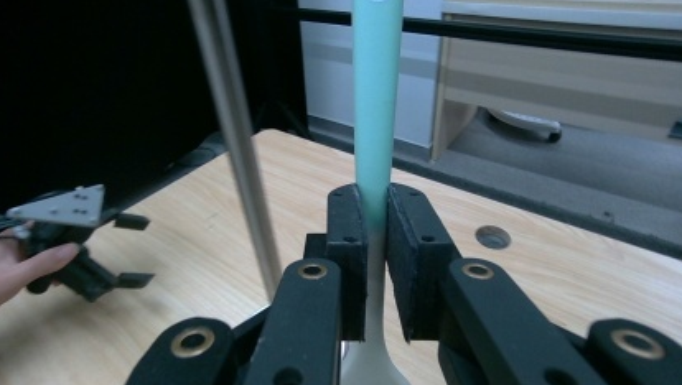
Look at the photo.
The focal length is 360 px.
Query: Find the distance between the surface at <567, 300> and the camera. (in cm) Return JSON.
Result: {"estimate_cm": 43.3}
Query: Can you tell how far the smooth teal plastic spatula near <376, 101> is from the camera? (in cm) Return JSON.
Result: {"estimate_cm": 8.3}
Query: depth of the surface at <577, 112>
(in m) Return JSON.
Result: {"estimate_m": 1.300}
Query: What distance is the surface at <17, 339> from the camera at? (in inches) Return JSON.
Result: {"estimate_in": 17.2}
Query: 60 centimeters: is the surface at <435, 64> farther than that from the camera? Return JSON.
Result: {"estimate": true}
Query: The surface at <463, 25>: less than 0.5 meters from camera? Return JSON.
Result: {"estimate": false}
